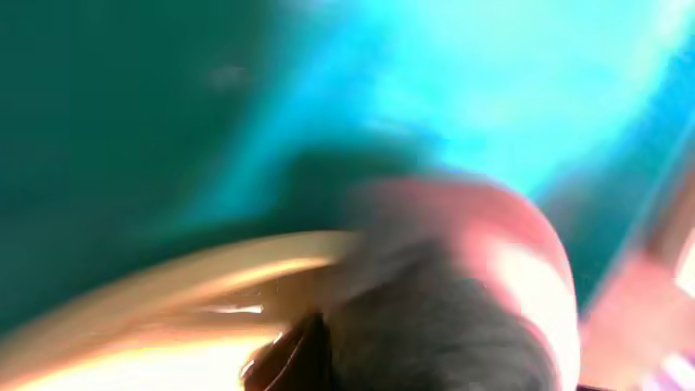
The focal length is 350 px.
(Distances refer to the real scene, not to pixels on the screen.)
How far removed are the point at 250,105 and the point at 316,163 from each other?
0.064 feet

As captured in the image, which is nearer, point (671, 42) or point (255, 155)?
point (255, 155)

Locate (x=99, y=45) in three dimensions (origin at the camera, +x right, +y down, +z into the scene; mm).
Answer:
(-37, -22, 52)

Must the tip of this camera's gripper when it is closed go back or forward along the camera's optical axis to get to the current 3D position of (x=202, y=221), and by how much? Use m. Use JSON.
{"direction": "back", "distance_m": 0.021}

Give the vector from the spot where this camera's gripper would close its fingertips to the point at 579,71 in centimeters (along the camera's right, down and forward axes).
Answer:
(7.0, -7.1, 1.0)

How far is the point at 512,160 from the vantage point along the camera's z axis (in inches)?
4.35

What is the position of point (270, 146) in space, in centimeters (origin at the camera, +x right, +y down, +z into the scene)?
(-1.6, -1.0, 7.2)

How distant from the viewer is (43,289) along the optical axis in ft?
0.212

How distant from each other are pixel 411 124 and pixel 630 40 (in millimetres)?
82

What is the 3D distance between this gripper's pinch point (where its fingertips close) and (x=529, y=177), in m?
0.077

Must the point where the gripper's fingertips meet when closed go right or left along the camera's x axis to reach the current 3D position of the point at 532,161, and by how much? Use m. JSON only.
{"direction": "right", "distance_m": 0.061}

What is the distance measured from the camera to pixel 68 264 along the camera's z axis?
0.065 m

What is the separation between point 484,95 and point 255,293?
80mm

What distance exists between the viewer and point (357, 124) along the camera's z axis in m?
0.079

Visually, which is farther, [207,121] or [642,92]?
[642,92]

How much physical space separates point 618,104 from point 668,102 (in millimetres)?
35

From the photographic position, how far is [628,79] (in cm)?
11.9

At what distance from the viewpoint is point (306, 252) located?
3.43 inches

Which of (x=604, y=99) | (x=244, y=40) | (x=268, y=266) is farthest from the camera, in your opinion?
(x=604, y=99)

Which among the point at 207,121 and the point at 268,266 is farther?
the point at 268,266

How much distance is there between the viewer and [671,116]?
0.145m

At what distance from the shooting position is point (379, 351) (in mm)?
67

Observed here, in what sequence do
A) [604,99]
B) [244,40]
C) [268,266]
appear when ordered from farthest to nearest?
[604,99] → [268,266] → [244,40]

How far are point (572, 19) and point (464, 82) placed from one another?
37 mm

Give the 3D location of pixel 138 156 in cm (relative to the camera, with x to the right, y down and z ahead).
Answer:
(-3.7, -0.7, 6.2)

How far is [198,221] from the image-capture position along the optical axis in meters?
0.074
